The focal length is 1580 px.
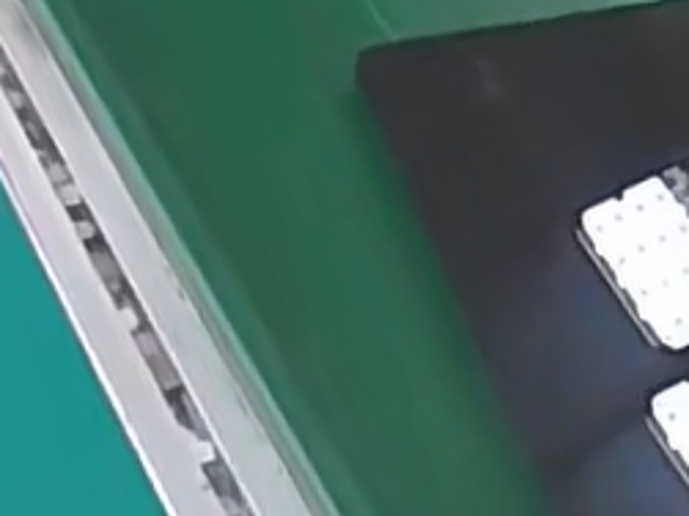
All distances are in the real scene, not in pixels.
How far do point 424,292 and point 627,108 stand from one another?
0.10 metres

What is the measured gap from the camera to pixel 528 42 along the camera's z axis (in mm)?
639

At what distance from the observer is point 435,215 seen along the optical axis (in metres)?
0.60

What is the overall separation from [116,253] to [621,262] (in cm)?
18.2

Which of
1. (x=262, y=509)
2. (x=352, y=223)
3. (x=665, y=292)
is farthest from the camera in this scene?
(x=352, y=223)

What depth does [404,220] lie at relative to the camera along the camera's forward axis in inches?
23.71

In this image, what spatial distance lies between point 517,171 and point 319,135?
0.304 ft

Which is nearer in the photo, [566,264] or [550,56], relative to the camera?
[566,264]

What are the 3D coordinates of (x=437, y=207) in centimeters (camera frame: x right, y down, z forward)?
(3.5, -1.9, 59.9)

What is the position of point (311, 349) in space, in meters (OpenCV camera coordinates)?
(-0.012, 0.035, 0.594)

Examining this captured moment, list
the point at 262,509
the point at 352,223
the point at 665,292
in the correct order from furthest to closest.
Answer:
the point at 352,223
the point at 665,292
the point at 262,509

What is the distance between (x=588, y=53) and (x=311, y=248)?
0.14 m

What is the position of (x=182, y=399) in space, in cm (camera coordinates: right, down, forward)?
(-5.6, 4.9, 54.6)

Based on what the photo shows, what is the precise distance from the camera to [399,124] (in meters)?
0.62

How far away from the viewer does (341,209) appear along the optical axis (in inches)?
24.43

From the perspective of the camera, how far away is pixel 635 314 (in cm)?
55.3

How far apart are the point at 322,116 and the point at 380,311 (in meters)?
0.10

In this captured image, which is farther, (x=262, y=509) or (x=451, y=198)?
(x=451, y=198)

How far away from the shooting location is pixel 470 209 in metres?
0.59

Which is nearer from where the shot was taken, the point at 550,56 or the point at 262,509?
the point at 262,509

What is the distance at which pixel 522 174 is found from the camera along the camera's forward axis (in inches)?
23.33

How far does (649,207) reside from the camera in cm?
56.9

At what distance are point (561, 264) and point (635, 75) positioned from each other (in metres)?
0.09
